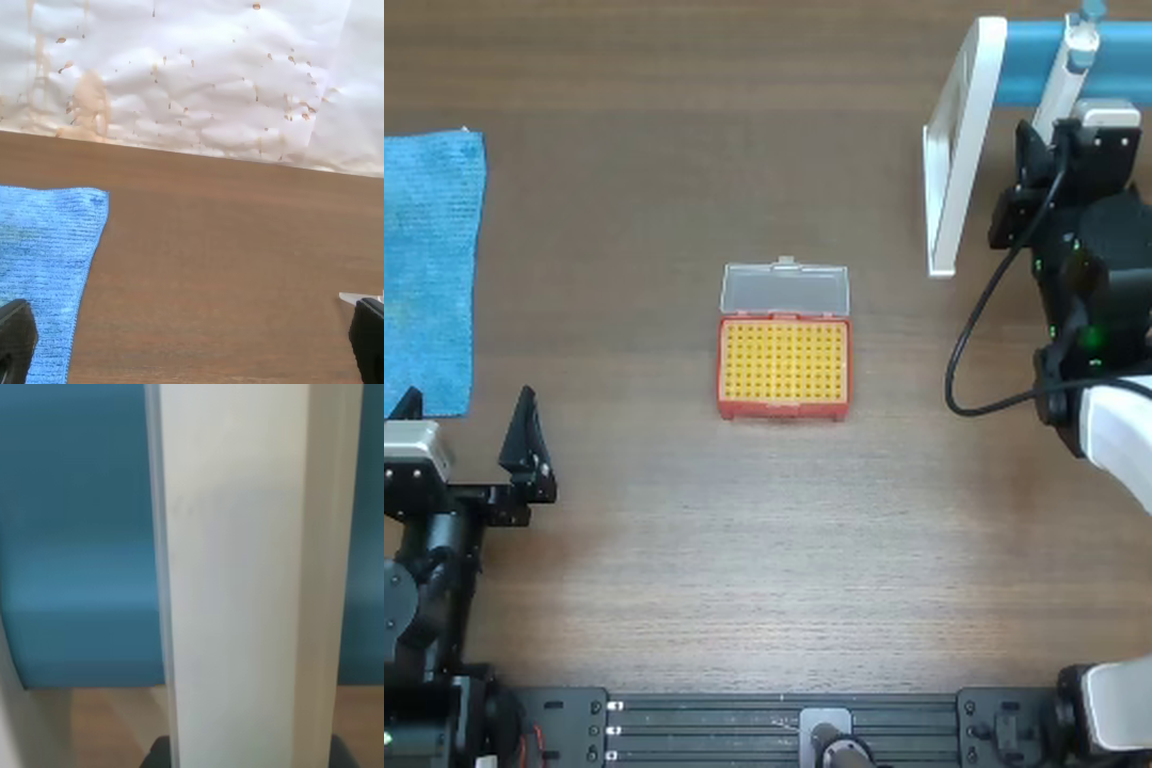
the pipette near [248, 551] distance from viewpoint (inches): 2.3
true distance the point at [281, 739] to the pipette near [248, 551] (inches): 1.1
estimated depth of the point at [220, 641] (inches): 2.4
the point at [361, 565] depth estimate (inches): 3.1
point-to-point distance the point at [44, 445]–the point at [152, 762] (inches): 2.2
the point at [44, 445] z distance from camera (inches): 3.0
